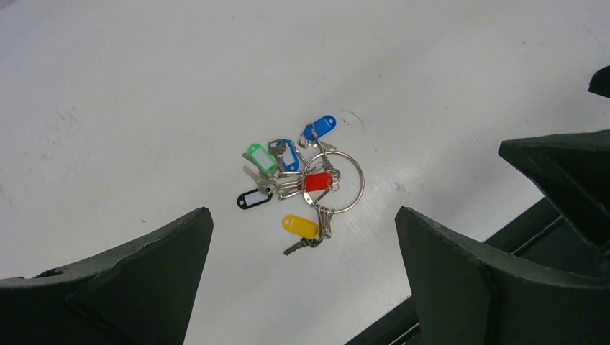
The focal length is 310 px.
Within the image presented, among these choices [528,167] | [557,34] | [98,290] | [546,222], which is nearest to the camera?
[98,290]

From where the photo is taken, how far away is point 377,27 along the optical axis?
1.511 feet

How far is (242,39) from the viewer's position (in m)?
0.467

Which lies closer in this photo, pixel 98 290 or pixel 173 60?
pixel 98 290

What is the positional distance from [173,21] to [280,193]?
0.321m

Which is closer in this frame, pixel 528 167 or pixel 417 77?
pixel 528 167

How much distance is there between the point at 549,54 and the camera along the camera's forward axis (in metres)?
0.438

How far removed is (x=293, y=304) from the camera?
1.269 ft

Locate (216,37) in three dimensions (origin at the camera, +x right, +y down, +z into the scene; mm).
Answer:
(-140, -209, 470)

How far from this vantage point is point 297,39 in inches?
18.21

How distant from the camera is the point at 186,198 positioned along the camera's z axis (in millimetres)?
420

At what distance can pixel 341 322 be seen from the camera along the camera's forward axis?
0.380 metres

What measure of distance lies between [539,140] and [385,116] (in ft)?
0.863

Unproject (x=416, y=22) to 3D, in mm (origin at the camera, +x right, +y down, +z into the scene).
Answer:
(159, -228, 459)

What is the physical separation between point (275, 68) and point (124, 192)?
0.896ft

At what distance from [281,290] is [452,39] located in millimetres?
424

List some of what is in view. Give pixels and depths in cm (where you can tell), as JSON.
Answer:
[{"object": "blue-tagged key", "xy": [319, 128], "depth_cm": 42.8}, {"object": "large silver keyring", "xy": [357, 188]}, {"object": "black-tagged key", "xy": [253, 198], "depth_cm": 41.5}]

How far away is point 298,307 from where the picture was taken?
385mm
